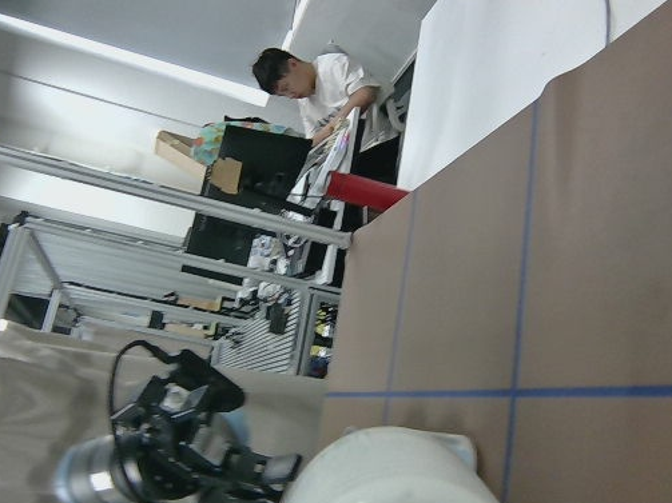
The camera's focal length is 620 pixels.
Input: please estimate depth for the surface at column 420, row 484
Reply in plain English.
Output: 5.3in from the camera.
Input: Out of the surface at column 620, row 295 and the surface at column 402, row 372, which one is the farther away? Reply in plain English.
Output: The surface at column 402, row 372 is further away.
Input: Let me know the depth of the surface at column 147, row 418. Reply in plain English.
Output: Maybe 23.8in.
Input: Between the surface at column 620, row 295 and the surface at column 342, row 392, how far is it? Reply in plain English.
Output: I get 33.4in.
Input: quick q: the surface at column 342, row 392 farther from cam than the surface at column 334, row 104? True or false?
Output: false
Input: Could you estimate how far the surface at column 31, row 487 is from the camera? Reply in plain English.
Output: 70.2in, roughly.
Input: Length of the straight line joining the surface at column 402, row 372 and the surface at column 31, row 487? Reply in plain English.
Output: It's about 51.0in.
